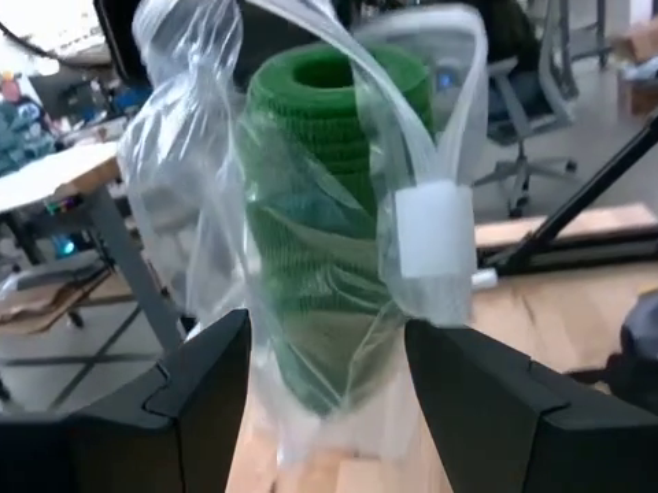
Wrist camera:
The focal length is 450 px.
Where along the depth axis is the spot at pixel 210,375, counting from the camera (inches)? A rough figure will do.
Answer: Roughly 3 in.
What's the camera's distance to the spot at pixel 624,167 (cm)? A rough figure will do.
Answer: Depth: 62 cm.
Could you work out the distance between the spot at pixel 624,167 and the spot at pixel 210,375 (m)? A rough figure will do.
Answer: roughly 0.70 m
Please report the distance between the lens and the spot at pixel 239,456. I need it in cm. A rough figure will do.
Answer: About 53 cm from the camera.
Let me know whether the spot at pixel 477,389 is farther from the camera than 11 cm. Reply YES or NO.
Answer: NO
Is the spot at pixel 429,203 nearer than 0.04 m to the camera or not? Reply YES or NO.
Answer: NO
